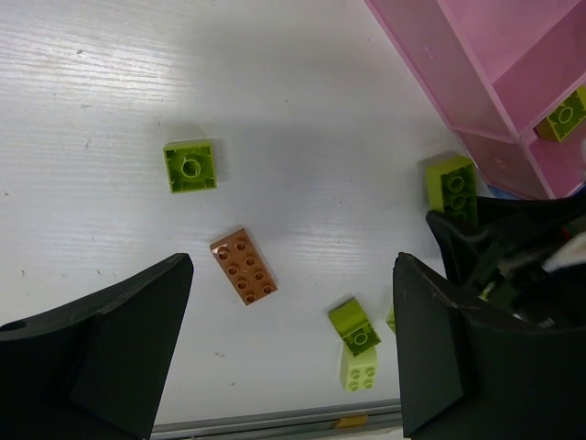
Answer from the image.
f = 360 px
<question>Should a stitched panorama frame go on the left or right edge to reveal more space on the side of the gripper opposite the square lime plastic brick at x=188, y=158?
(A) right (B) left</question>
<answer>(A) right</answer>
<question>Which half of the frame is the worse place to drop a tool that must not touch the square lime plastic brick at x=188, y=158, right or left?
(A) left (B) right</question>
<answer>(A) left</answer>
